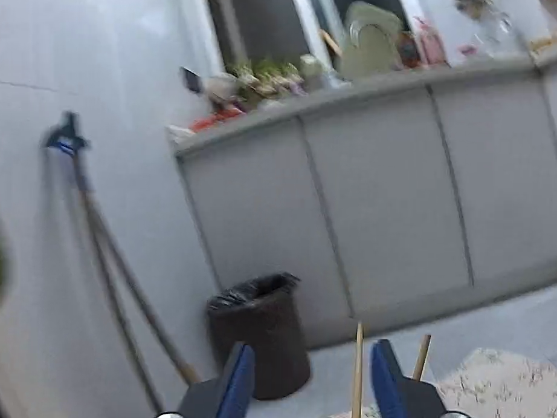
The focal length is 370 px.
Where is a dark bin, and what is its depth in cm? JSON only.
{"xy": [257, 314], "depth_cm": 92.4}
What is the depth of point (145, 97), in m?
0.94
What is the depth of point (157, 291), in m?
0.82
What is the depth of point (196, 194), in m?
1.12
